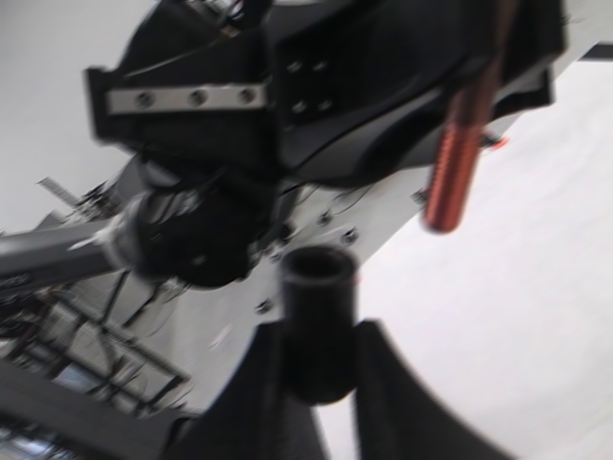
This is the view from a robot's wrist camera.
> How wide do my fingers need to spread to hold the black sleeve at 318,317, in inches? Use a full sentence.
The black sleeve at 318,317 is approximately 0.6 inches in width.
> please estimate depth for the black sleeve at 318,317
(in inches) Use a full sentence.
The range from the camera to the black sleeve at 318,317 is 3.9 inches.
